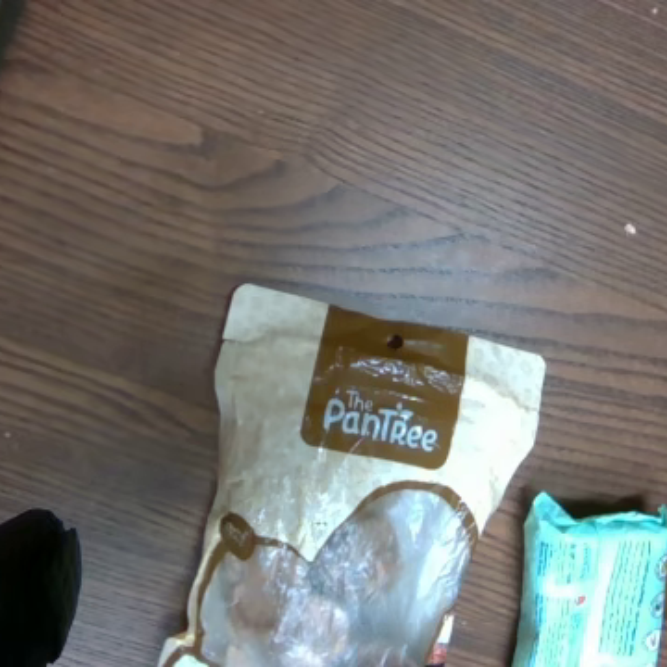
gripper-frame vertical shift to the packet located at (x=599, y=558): down by 15.2 cm
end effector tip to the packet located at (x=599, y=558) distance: 23.8 cm
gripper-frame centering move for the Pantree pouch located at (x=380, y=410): right by 1.0 cm, down by 7.7 cm
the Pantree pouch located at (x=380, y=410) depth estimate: 27.0 cm
